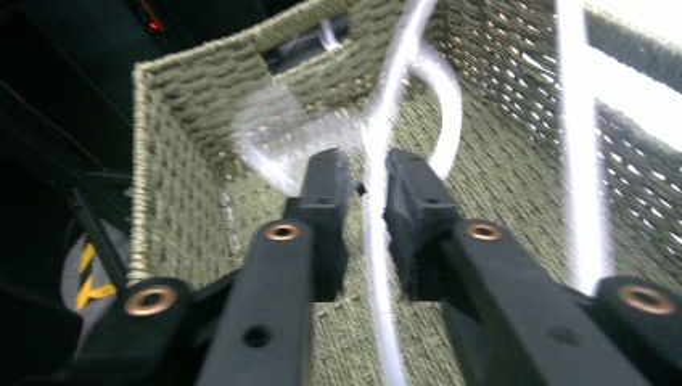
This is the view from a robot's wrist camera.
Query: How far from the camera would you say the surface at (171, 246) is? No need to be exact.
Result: 20 cm
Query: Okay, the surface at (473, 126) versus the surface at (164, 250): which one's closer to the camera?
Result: the surface at (164, 250)
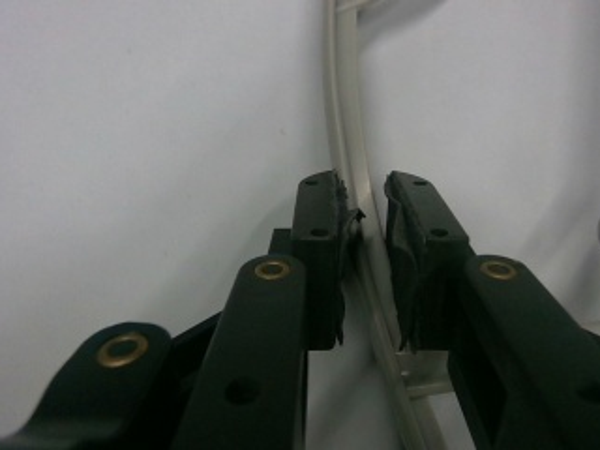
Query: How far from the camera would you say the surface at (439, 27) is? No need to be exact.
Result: 12 cm
